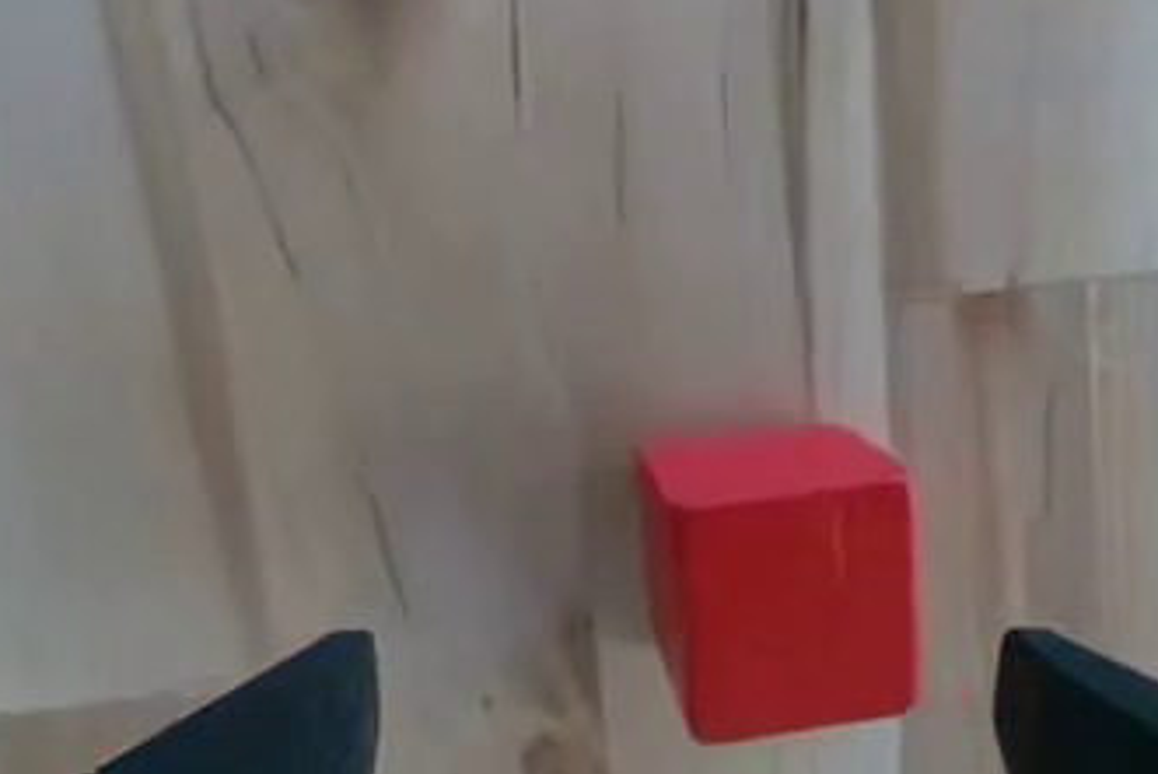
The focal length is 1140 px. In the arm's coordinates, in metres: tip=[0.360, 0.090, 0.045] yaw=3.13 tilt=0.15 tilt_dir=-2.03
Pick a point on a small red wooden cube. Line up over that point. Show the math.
Small red wooden cube: at (774, 509)
Where the gripper would land: (667, 593)
Gap right in the image ≈ 0.013 m
Gap up in the image ≈ 0.010 m
Image right, in the arm's axes = (cos(yaw), sin(yaw)) = (cos(3.13), sin(3.13)) = (-1.000, 0.012)
Image up, in the arm's axes = (-sin(yaw), cos(yaw)) = (-0.012, -1.000)
Move = gap right × image right + gap up × image up = 0.013 × (-1.000, 0.012) + 0.010 × (-0.012, -1.000) = (-0.013, -0.010) m
Target = tip + move = (0.360, 0.090) + (-0.013, -0.010) = (0.347, 0.080) m
Length of the move = √((-0.013)² + (-0.010)²) = 0.016 m
Lined up to begin with (within 0.02 m)? 0.016 < 0.02, so yes
